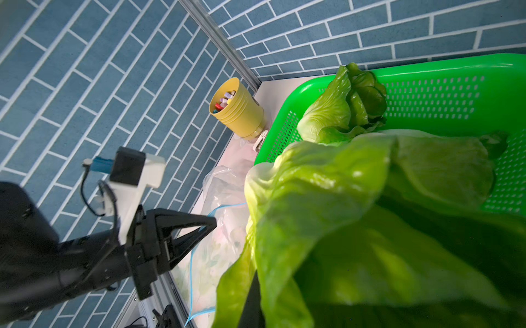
[request] Please say whether the green basket at (455, 97) appears left or right of the yellow cup in the photo.
[reply] Right.
[request] With the gripper camera view in mind, would the yellow cup be wider than 20 cm? (Y/N)
[reply] N.
[request] In this wrist-camera image, is the green basket at (455, 97) closer to the camera than the yellow cup or farther from it?
[reply] Closer.
